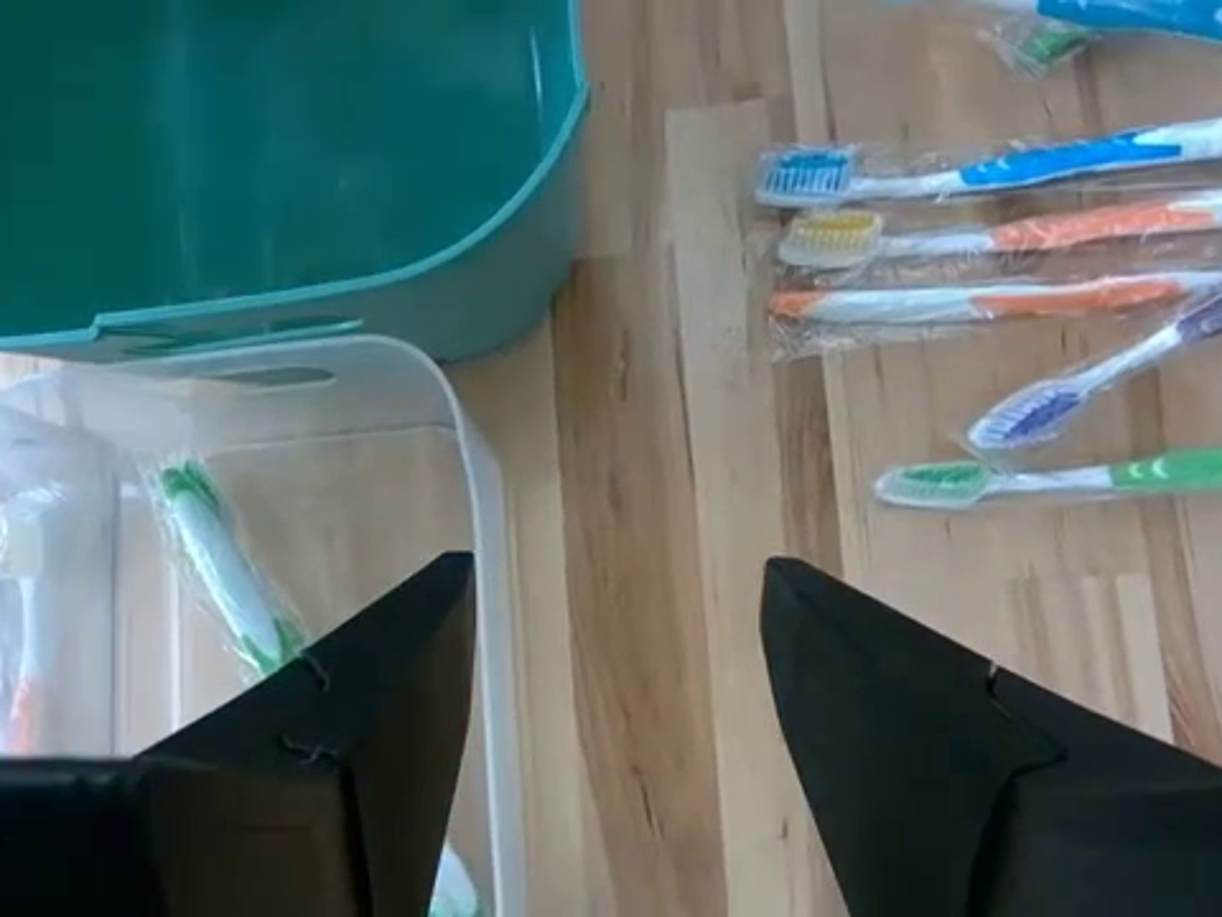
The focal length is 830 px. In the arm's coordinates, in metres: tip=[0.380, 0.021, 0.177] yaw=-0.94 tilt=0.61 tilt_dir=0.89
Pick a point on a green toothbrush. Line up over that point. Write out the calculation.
Green toothbrush: pixel (225, 566)
Spot straight below the gripper: (673, 645)
Error right in the image: about -0.141 m
Error up in the image: about 0.025 m
Image right, in the arm's axes = (cos(yaw), sin(yaw)) = (cos(-0.94), sin(-0.94)) = (0.590, -0.808)
Image up, in the arm's axes = (-sin(yaw), cos(yaw)) = (0.808, 0.590)
Move = error right * image right + error up * image up = -0.141 * (0.590, -0.808) + 0.025 * (0.808, 0.590) = (-0.063, 0.129) m
Target = tip + move = (0.380, 0.021) + (-0.063, 0.129) = (0.317, 0.150) m
Distance to move = sqrt((-0.063)^2 + 0.129^2) = 0.144 m
Lined up before moving (within 0.02 m)? 0.144 >= 0.02, so no
